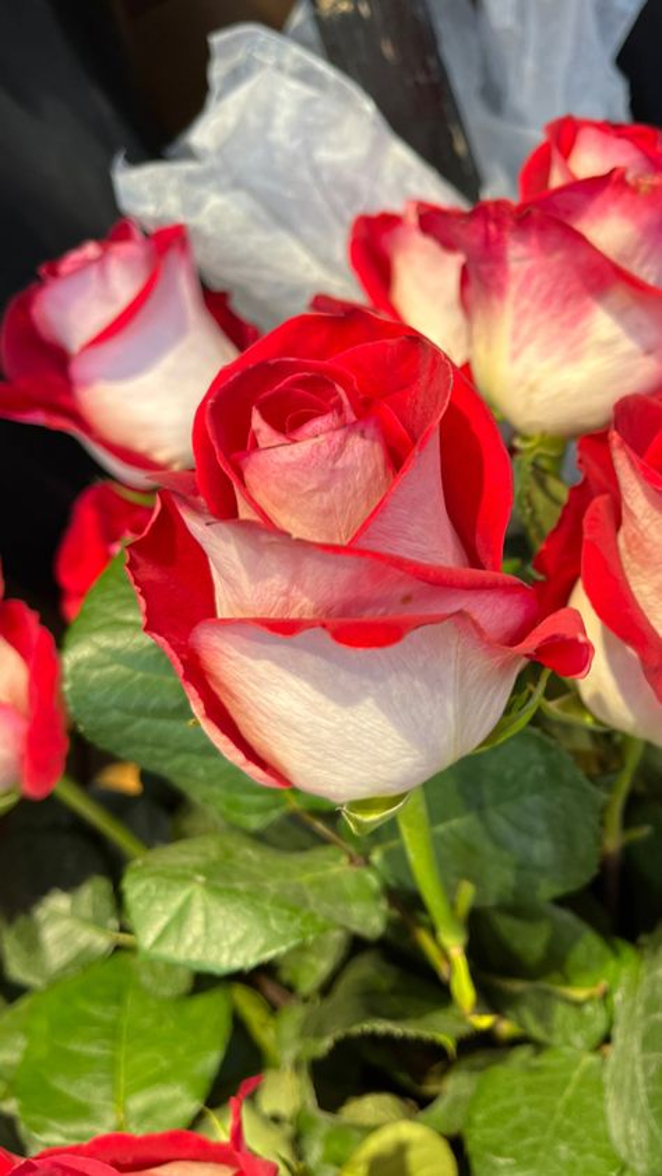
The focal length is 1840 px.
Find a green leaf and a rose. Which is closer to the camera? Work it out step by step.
Green leaf: pixel (148, 706), depth ≈ 32.1 cm
Rose: pixel (342, 562), depth ≈ 21.5 cm
Depths: 21.5 < 32.1
Answer: rose
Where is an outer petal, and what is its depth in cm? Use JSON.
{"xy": [338, 650], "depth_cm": 22.5}
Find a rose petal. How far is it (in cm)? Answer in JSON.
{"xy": [356, 703], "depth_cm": 23.2}
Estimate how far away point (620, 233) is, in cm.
29.3
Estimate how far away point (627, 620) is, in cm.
24.8
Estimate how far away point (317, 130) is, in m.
0.45
